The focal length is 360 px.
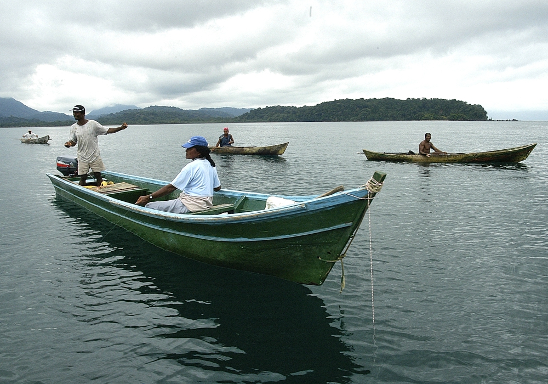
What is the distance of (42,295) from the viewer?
6.76 metres

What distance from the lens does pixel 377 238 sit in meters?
9.30

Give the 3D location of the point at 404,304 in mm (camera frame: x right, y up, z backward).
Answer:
(2209, -1894, -6102)

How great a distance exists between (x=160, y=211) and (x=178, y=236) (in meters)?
0.64

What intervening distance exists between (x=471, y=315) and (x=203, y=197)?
210 inches

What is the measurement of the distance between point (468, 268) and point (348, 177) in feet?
38.2

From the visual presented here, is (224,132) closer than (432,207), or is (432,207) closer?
(432,207)

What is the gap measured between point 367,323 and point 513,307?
252cm

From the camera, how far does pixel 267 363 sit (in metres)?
4.79

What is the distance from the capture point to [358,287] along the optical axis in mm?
6781

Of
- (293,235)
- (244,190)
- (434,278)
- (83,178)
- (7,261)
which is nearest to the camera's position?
(293,235)

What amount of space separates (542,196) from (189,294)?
13.5 meters

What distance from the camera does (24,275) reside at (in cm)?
761

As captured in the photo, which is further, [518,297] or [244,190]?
[244,190]

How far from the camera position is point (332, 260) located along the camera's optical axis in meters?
5.82

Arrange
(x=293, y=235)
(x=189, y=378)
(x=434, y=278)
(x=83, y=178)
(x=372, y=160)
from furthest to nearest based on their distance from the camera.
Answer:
1. (x=372, y=160)
2. (x=83, y=178)
3. (x=434, y=278)
4. (x=293, y=235)
5. (x=189, y=378)

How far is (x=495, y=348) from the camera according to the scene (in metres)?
4.95

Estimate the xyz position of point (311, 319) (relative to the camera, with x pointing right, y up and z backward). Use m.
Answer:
(0.60, -2.05, -5.80)

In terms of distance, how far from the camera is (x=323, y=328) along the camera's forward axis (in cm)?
556

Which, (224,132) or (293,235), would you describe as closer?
(293,235)

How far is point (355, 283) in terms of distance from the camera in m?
6.90

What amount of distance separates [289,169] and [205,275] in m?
15.0

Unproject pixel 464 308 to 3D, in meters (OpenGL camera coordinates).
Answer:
(3.13, -1.91, -5.93)
